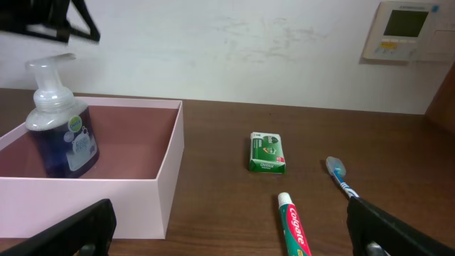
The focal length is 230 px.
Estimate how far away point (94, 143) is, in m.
0.371
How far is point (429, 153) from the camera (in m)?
0.463
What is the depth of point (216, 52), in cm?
57.0
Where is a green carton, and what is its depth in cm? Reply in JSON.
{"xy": [267, 162], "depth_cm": 36.5}
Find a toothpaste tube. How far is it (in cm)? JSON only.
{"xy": [299, 244], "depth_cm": 24.8}
